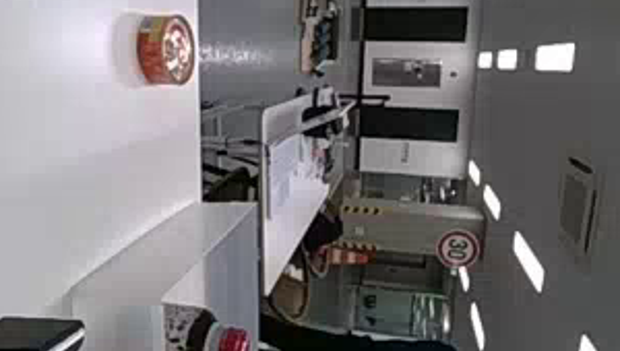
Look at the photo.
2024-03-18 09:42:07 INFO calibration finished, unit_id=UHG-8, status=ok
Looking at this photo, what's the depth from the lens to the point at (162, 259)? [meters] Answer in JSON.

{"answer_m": 0.44}

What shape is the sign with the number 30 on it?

It is round.

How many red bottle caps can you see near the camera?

There is one.

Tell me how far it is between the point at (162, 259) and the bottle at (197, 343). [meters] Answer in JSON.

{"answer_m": 0.09}

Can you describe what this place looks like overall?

This is an indoor workspace seen sideways, with white tables, chairs and bright ceiling lights. A small tin sits on a pale surface close to the camera, and a long cluttered table stands further back. There are also doors, a road-style sign and yellow-and-black striped markings in the background.

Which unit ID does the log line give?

UHG-8

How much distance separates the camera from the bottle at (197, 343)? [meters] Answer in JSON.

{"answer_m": 0.41}

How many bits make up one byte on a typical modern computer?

Eight bits

